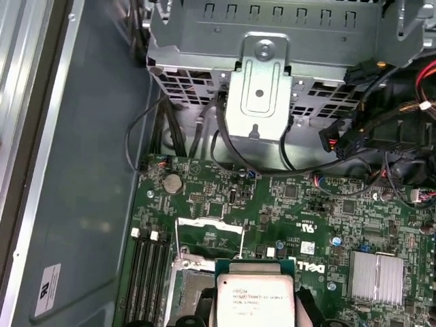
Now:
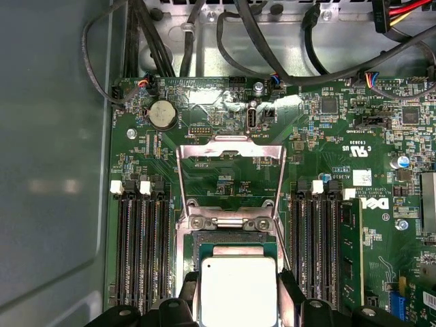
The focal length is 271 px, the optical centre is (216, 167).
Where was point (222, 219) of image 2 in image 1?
[204, 264]
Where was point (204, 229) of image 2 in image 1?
[191, 269]
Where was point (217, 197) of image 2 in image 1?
[203, 247]
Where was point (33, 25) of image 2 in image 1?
[101, 143]
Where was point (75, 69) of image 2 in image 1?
[119, 157]
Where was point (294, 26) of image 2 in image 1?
hidden
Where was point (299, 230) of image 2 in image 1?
hidden
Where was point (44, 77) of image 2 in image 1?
[102, 170]
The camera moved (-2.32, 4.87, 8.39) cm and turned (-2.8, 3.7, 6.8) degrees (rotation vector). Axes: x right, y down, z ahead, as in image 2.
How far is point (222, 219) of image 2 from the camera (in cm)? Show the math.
Same point in image 1: (204, 264)
Lens distortion: small
Without the rotation = (204, 264) rotated by (2.8, -3.7, -6.8) degrees = (197, 251)
Disparity in y = 251 - 219 = 32 px
Pixels from centre = 251 - 167 = 84 px
Depth = (focal length * move down - pixels from centre * move ahead) / disparity = (271 * 4.87 - 84 * 8.39) / 32 = (1319.77 - 704.76) / 32 = 615.01 / 32 = 19.2 cm
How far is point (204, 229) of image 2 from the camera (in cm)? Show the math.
Same point in image 1: (191, 269)
Lens distortion: small
Without the rotation = (191, 269) rotated by (2.8, -3.7, -6.8) degrees = (185, 258)
Disparity in y = 258 - 229 = 29 px
Pixels from centre = 258 - 167 = 91 px
Depth = (focal length * move down - pixels from centre * move ahead) / disparity = (271 * 4.87 - 91 * 8.39) / 29 = (1319.77 - 763.49) / 29 = 556.28 / 29 = 19.2 cm
